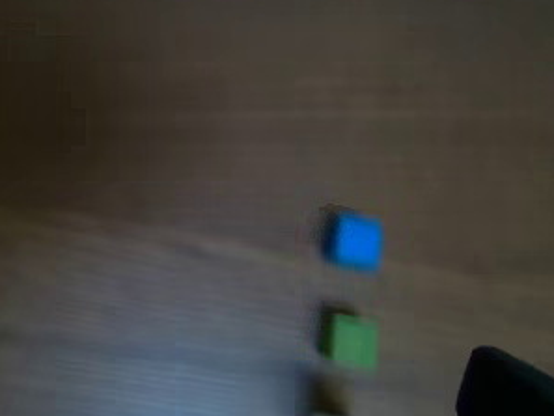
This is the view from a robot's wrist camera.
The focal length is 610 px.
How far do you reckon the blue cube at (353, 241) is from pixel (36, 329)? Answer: 207mm
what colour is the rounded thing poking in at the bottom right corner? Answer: it's black.
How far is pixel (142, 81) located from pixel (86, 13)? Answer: 63mm
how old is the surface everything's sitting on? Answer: i can't tell how old the surface is from a photo.
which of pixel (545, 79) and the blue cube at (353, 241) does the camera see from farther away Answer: pixel (545, 79)
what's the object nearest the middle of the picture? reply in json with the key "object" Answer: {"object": "blue cube"}
